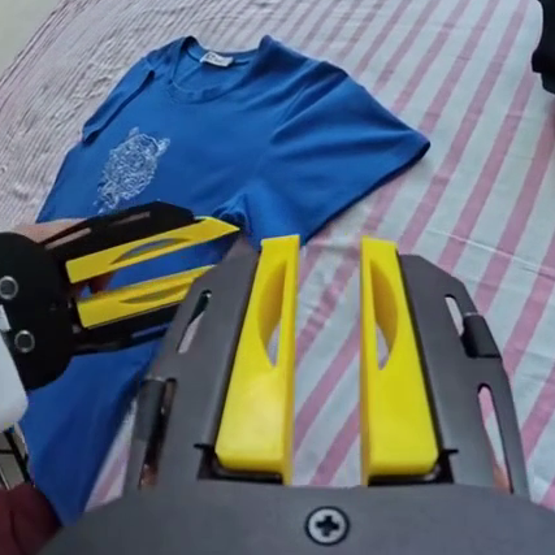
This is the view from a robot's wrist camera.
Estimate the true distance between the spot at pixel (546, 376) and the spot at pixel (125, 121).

Roughly 728 mm.

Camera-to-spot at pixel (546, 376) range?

I'd estimate 217 mm.

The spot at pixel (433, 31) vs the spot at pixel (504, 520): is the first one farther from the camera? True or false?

true

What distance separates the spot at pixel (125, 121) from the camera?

617 mm or so.

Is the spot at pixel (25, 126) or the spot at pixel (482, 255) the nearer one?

The spot at pixel (482, 255) is closer.

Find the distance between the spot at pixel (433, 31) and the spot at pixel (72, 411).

It's about 692 mm.

